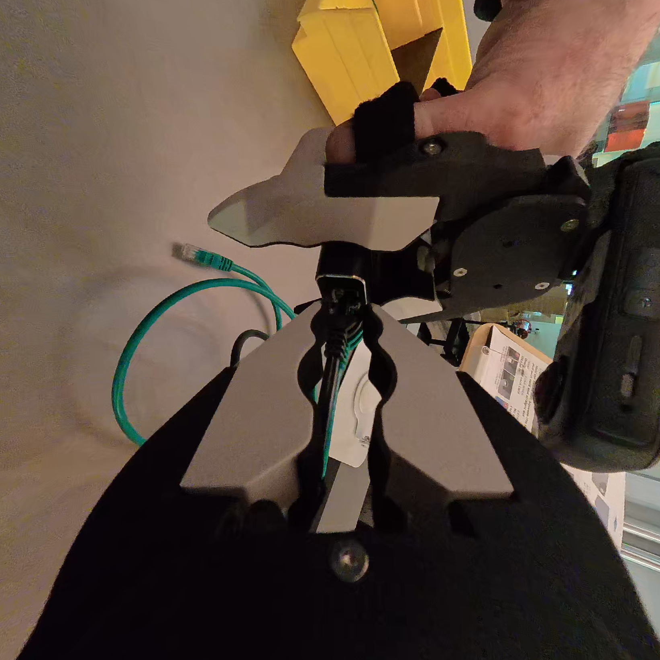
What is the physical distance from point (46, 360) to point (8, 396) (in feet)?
0.086

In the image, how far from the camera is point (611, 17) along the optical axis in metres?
0.110

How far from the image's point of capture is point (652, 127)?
4096mm

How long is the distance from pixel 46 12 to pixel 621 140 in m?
5.977

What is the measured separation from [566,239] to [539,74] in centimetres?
5.8

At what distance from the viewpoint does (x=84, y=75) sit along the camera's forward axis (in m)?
0.211

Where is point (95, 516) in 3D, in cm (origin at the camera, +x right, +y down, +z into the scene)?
(-4.2, 3.4, 6.0)

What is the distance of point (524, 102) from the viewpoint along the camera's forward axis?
0.360 feet

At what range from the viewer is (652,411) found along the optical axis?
0.268ft

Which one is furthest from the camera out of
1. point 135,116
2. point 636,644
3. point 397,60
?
point 397,60

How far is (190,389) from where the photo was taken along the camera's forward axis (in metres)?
0.293

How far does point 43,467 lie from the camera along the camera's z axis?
0.716 feet

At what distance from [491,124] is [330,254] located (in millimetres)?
74

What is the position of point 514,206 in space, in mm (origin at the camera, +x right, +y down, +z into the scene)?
(64, -43, 109)

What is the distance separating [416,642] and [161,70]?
331 mm

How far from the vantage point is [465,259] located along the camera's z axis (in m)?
0.135

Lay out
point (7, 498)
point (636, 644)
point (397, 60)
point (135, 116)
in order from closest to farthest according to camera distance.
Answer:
point (636, 644) → point (7, 498) → point (135, 116) → point (397, 60)

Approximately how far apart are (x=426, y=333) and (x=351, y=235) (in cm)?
245.2

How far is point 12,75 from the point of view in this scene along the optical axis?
7.40 inches

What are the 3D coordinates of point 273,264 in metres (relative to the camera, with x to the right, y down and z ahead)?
(-0.058, -0.069, 0.351)

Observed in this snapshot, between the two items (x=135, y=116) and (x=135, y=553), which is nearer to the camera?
(x=135, y=553)

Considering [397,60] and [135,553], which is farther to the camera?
[397,60]
